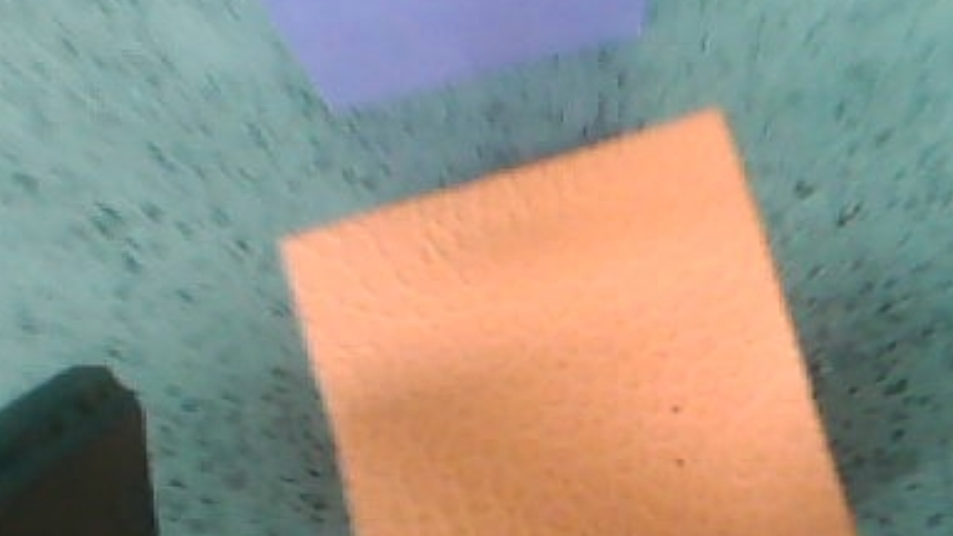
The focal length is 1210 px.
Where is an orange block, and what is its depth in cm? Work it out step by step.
Location: (586, 462)
Edge pixels: (343, 475), (794, 337)
Size in the image = √((794 − 343)² + (475 − 337)²) = 472 px
Actual size ≈ 6.0 cm
Distance from the camera = focal length × actual size / size in the image = 1210 × 6.0 / 472 = 15.4 cm
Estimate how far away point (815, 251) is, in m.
0.223
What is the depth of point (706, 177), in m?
0.164
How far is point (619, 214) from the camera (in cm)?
16.3
